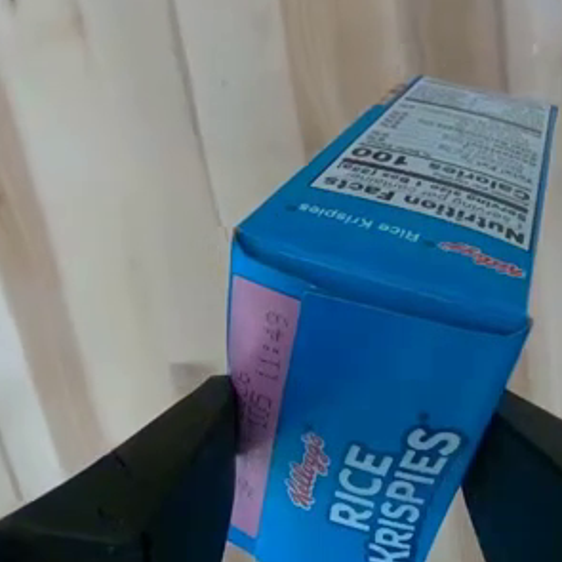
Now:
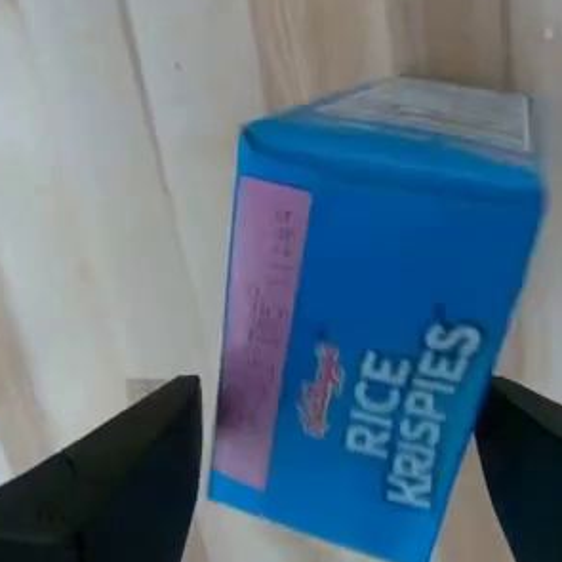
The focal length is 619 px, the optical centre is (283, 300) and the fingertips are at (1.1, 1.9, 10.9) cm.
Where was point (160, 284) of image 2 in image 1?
[203, 278]
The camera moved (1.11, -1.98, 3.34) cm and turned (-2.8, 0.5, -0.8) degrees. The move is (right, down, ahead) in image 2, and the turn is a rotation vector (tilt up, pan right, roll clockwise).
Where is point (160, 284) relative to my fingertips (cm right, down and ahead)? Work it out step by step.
In image 1: (203, 278)
Lens distortion: small
With the camera's turn undone = (203, 278) rotated by (2.8, -0.5, 0.8) degrees = (198, 246)
Shift in x = 198 - 160 = 38 px
Pixels from centre = 198 - 283 = -85 px
Depth = (focal length * move right - pixels from centre * move ahead) / shift = (619 * 1.11 - (-85) * 3.34) / 38 = (687.09 - (-283.9)) / 38 = 970.99 / 38 = 25.6 cm
Right of the camera = (x - centre x) * depth / focal length = (160 - 283) * 25.6 / 619 = -5.1 cm
Down from the camera = (y - centre y) * depth / focal length = (284 - 300) * 25.6 / 619 = -0.7 cm
From the fingertips = (right, down, depth) - fingertips = (-5.1, -0.7, 25.6) - (1.1, 1.9, 10.9) = (-6.2, -2.6, 14.7) cm
Would closing now pinch that exact spot? no
